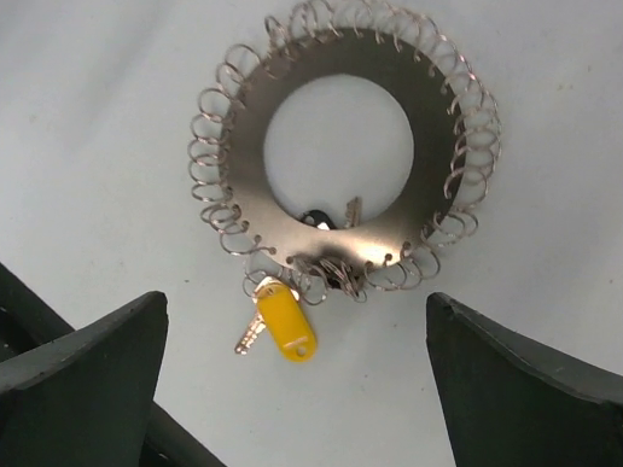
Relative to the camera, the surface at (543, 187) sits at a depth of 24.6 centimetres.
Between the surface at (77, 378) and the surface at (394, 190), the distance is 20.4 centimetres.
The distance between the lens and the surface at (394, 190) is 26.3 centimetres.
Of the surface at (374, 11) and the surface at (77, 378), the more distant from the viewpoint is the surface at (374, 11).
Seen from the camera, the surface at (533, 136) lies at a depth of 24.8 centimetres.
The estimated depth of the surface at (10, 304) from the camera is 32.2 centimetres.
